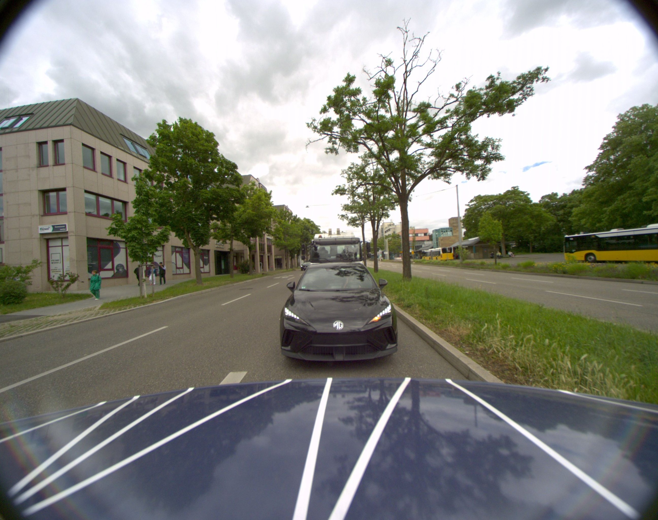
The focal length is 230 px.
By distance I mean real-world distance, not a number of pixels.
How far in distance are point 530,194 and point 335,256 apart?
4455 centimetres

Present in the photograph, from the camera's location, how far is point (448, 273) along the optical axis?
2208 centimetres

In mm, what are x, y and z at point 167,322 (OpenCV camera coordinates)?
(-4963, 1829, 7062)

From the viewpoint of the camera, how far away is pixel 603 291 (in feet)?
31.9

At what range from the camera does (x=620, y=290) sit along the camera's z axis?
9961 mm

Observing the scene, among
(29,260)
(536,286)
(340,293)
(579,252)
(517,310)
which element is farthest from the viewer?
(579,252)

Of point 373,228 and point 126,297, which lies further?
point 373,228

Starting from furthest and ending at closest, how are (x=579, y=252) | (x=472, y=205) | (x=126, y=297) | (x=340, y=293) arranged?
(x=472, y=205), (x=579, y=252), (x=126, y=297), (x=340, y=293)

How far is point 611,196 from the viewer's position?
955 inches

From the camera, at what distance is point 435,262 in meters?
37.6

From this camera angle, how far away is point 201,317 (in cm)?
755

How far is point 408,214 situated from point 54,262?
23.6 metres

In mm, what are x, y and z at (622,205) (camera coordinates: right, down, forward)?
(28862, -5665, 22819)

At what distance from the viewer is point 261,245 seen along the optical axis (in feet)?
128

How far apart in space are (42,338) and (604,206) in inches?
1633

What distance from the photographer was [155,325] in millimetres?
6782

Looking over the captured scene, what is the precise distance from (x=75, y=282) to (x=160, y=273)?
5.22m

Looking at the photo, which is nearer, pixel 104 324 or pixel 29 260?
pixel 104 324

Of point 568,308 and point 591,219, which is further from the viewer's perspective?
point 591,219

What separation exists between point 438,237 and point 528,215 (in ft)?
97.0

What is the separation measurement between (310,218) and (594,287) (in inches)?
2535

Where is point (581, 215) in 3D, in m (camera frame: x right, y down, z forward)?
(27.34, -5.16, 25.14)

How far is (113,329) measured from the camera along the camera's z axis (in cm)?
648
